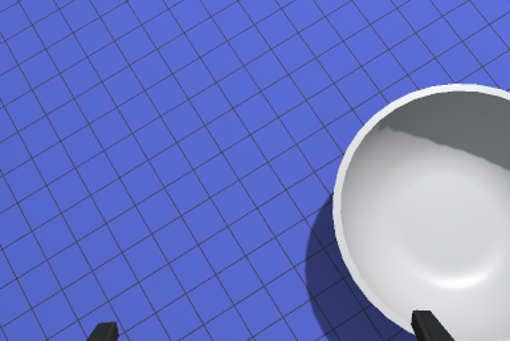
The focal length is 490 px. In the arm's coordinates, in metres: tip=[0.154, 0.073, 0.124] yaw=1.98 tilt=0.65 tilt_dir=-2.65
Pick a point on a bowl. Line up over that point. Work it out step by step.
Bowl: pixel (470, 215)
Spot straight below the gripper: (275, 309)
Error right in the picture ~ 0.084 m
Error up in the picture ~ 0.036 m
Picture right, in the arm's axes = (cos(yaw), sin(yaw)) = (cos(1.98), sin(1.98)) = (-0.398, 0.917)
Picture up, in the arm's axes = (-sin(yaw), cos(yaw)) = (-0.917, -0.398)
Move = error right * picture right + error up * picture up = 0.084 * (-0.398, 0.917) + 0.036 * (-0.917, -0.398) = (-0.066, 0.063) m
New position = tip + move = (0.154, 0.073) + (-0.066, 0.063) = (0.088, 0.136) m
Distance to move = sqrt((-0.066)**2 + 0.063**2) = 0.091 m
Lined up before moving (within 0.02 m)? 0.091 >= 0.02, so no
